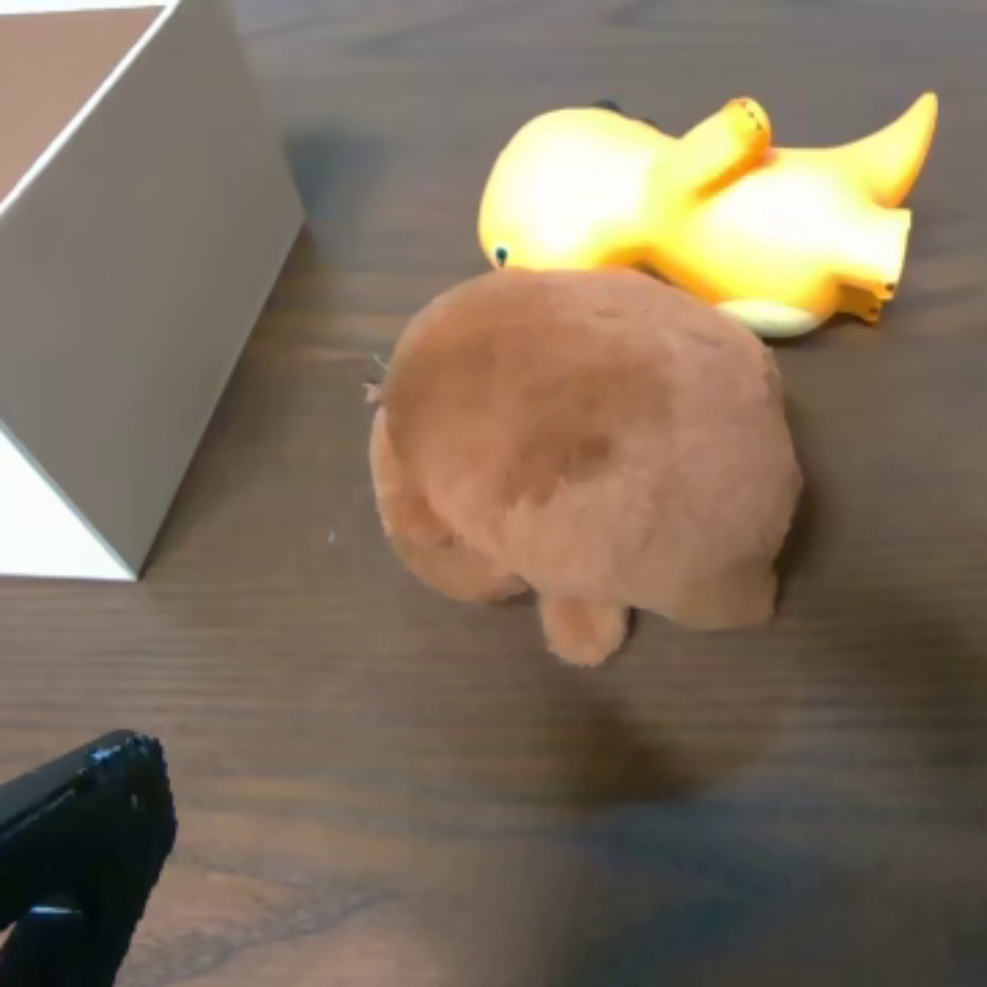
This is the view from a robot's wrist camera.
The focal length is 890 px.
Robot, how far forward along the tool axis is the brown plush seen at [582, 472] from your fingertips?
Close to 0.102 metres.
